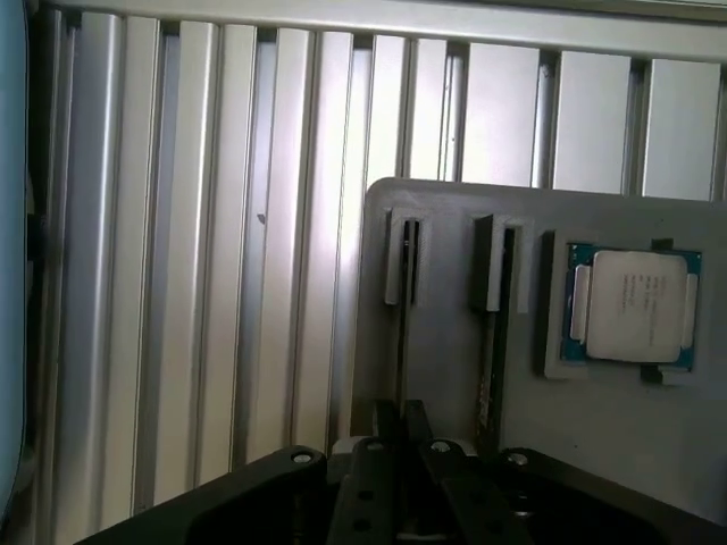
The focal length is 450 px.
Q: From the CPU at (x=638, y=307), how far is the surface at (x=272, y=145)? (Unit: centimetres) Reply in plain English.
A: Taking depth into account, the CPU at (x=638, y=307) and the surface at (x=272, y=145) are 15.9 centimetres apart.
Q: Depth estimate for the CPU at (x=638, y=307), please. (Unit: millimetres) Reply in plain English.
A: From where the picture was taken, the CPU at (x=638, y=307) is about 168 millimetres away.
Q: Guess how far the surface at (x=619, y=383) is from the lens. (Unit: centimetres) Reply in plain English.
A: The z-distance from the camera to the surface at (x=619, y=383) is 18.2 centimetres.
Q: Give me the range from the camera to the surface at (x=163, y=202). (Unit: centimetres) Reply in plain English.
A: Measured from the camera, the surface at (x=163, y=202) is 18.8 centimetres away.
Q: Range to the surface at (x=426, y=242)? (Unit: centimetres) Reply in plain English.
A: The depth of the surface at (x=426, y=242) is 15.8 centimetres.
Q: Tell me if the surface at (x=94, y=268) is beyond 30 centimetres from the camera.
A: no
